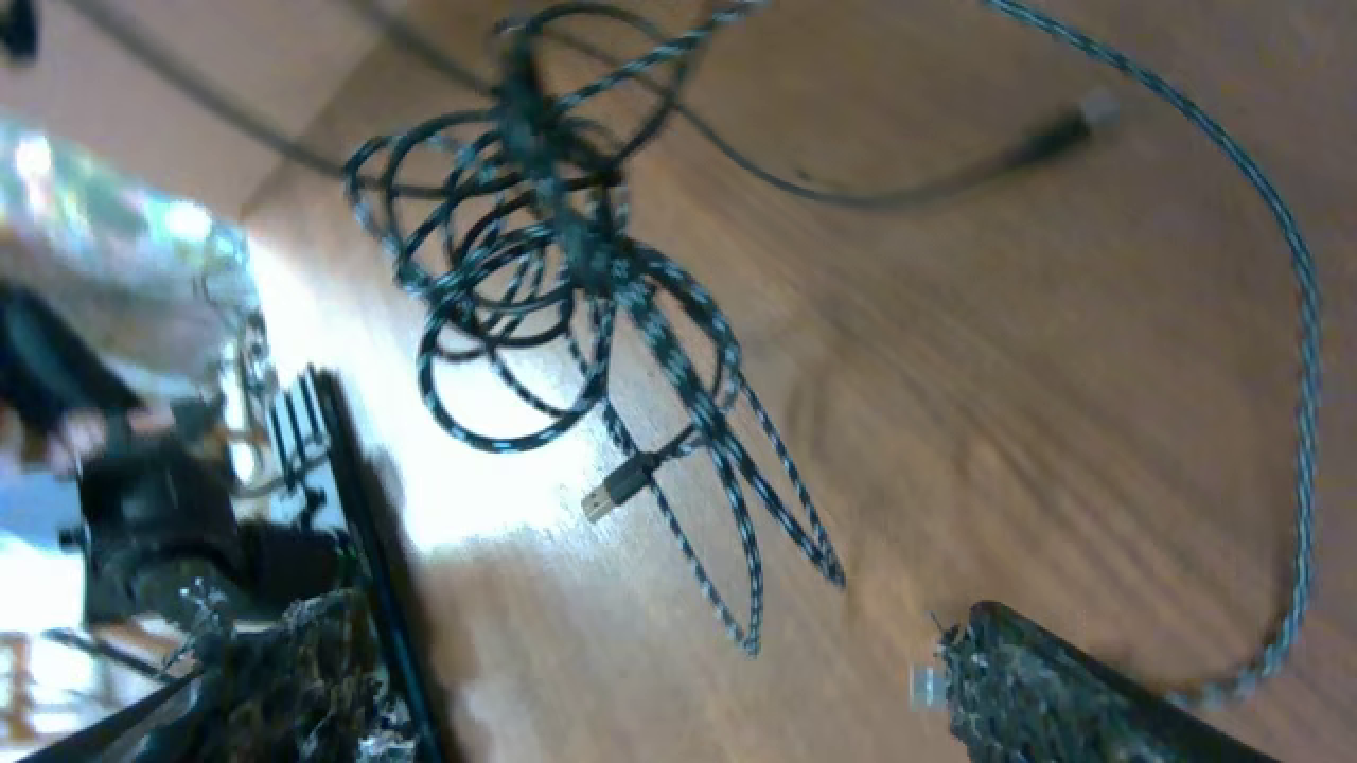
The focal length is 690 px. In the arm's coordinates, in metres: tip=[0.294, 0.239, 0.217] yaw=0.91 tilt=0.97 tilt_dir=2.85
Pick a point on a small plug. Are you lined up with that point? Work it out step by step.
Small plug: pixel (601, 505)
Going straight down, the gripper lands at: (936, 682)
Offset right in the picture ≈ -0.160 m
Offset up in the picture ≈ 0.090 m
Picture right, in the arm's axes = (cos(yaw), sin(yaw)) = (cos(0.91), sin(0.91)) = (0.614, 0.790)
Picture up, in the arm's axes = (-sin(yaw), cos(yaw)) = (-0.790, 0.614)
Move = offset right × picture right + offset up × picture up = -0.160 × (0.614, 0.790) + 0.090 × (-0.790, 0.614) = (-0.169, -0.071) m
Target = tip + move = (0.294, 0.239) + (-0.169, -0.071) = (0.125, 0.168) m
Length of the move = √((-0.169)² + (-0.071)²) = 0.183 m
Lined up (within 0.02 m)? 0.183 ≥ 0.02, so no
